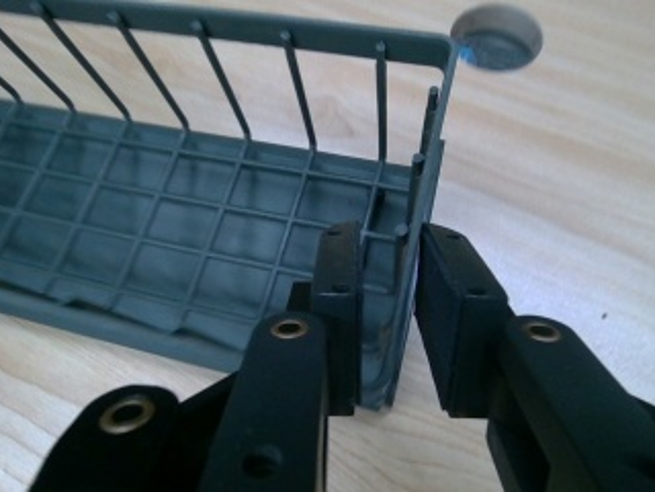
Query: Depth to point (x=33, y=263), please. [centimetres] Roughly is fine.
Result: 20 cm
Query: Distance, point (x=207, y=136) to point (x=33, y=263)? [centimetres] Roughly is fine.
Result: 9 cm
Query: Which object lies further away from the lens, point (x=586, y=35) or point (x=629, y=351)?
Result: Point (x=586, y=35)
